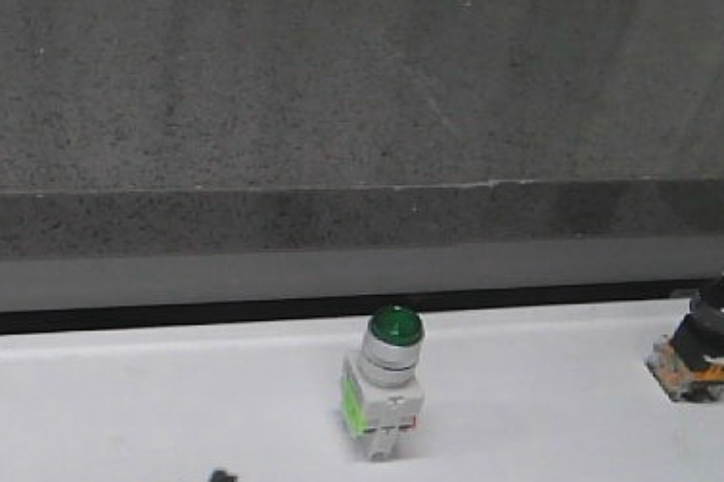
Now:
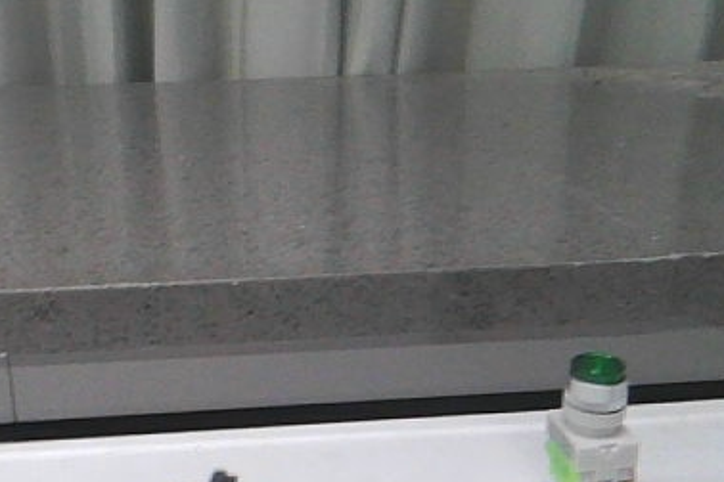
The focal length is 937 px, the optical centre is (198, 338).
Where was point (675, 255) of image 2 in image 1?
[492, 181]
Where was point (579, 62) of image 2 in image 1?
out of view
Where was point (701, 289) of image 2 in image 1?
[512, 215]
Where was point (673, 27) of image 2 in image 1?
out of view
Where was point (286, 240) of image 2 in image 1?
[101, 129]
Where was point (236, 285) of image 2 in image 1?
[40, 198]
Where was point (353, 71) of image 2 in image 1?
out of view
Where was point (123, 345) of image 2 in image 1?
out of view
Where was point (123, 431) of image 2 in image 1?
out of view
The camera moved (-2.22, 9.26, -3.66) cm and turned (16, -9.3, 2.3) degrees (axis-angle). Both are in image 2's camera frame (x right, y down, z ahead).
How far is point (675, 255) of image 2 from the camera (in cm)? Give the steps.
In image 1: (492, 181)
Lens distortion: small
With the camera's turn undone = (492, 181) rotated by (-16, 9.3, -2.3) degrees = (665, 428)
Disparity in y = 428 − 255 = 173 px
Pixels from centre = 428 − 338 = 90 px
Depth = (focal length × move down − pixels from centre × move ahead) / disparity = (937 × 9.26 − 90 × (-3.66)) / 173 = (8676.62 − (-329.4)) / 173 = 9006.02 / 173 = 52.1 cm
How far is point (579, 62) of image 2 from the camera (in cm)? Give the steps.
In image 1: out of view, so can't triangulate
Depth ≈ 115.8 cm
